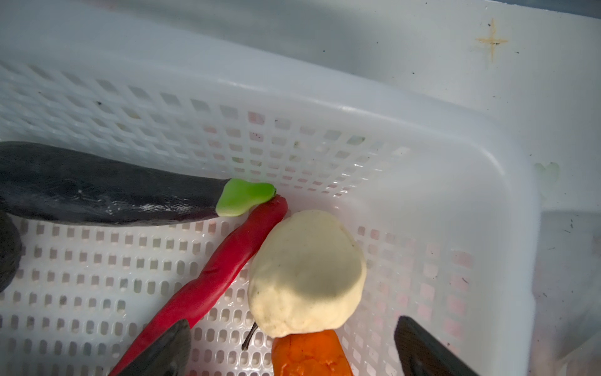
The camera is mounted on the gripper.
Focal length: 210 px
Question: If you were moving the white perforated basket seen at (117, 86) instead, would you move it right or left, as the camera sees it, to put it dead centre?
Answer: right

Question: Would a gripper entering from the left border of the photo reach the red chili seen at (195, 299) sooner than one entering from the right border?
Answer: yes

